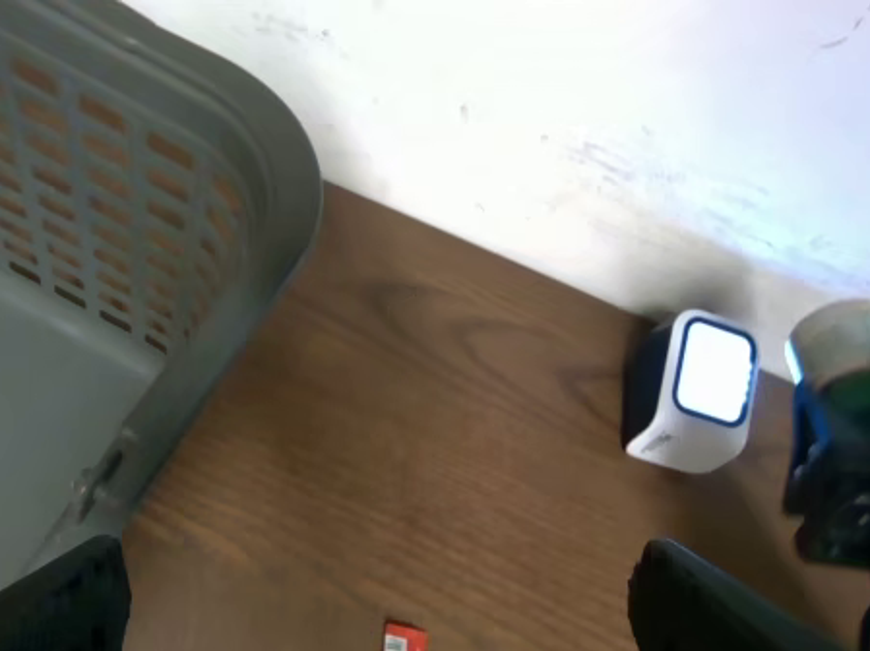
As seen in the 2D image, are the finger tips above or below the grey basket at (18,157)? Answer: Below
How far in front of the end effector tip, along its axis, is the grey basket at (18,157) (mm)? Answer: 301mm
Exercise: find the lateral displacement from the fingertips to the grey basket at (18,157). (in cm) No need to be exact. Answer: Left: 21cm
